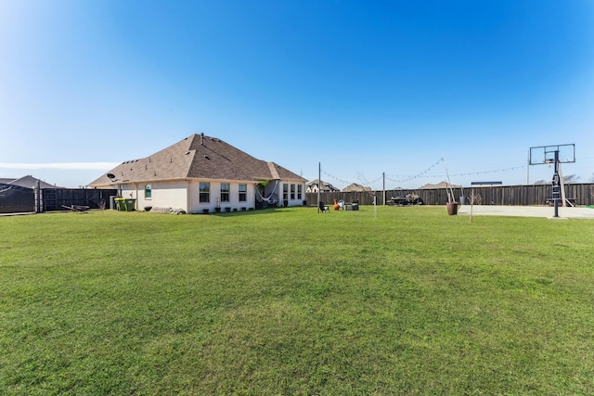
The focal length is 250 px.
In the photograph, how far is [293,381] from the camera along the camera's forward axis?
1813 millimetres

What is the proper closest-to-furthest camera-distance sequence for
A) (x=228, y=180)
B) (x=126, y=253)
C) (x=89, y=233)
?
(x=126, y=253), (x=89, y=233), (x=228, y=180)

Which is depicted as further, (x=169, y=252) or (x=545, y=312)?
(x=169, y=252)

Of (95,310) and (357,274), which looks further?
(357,274)

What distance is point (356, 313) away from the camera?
9.32ft

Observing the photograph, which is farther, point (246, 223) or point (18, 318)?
point (246, 223)

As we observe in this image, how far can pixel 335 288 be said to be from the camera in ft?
11.8

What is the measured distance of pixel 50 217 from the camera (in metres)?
13.8

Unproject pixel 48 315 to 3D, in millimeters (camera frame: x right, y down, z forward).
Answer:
(-2719, 1291, 2766)

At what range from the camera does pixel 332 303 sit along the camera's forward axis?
312cm

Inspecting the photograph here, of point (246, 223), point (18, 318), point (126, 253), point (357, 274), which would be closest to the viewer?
point (18, 318)

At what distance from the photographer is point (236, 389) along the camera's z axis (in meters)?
1.75

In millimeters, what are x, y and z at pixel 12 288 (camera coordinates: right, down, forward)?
(-3985, 1274, 3537)

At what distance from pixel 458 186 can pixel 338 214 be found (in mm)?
18665

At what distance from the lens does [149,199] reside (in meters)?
18.2

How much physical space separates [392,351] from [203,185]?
16.4 metres

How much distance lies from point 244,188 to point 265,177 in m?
3.80

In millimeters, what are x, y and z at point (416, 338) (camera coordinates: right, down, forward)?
(1108, 1302, 2346)

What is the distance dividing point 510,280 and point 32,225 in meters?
15.4

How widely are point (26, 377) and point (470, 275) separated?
5285 mm

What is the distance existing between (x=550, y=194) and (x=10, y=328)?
31.2m

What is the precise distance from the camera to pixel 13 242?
6.80 metres

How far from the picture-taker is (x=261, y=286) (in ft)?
12.2
